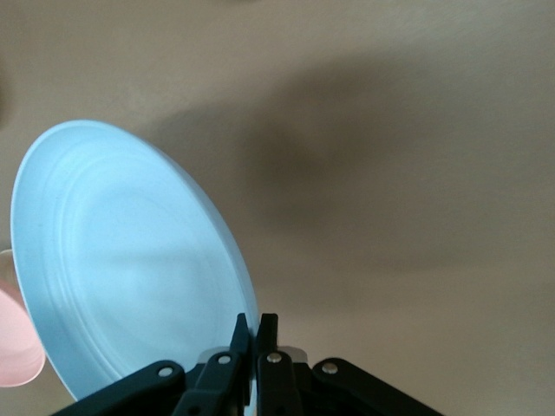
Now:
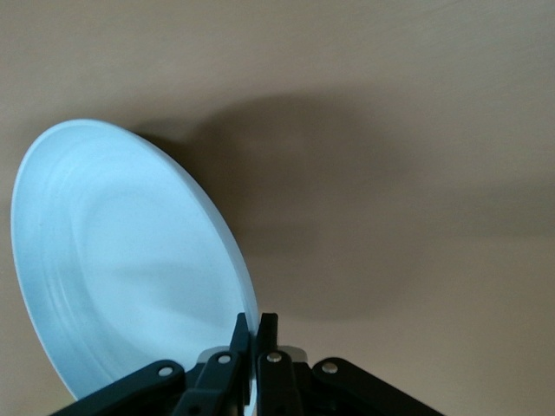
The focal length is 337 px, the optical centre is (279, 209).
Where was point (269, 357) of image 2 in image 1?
on the gripper
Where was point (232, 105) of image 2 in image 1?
hidden
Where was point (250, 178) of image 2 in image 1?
hidden
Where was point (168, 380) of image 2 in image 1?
on the gripper
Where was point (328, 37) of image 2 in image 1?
hidden
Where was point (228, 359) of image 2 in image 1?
on the gripper
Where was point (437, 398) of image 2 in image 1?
hidden
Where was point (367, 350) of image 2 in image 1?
hidden
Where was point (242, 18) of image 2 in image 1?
hidden
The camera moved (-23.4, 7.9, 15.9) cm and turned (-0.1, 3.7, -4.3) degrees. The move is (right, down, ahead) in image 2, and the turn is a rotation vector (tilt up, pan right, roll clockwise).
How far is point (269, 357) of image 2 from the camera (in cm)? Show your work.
In image 1: it moves with the camera, so can't triangulate
Estimated depth: about 11.7 cm
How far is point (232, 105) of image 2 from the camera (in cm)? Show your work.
In image 1: hidden, so can't triangulate
Estimated depth: about 24.9 cm
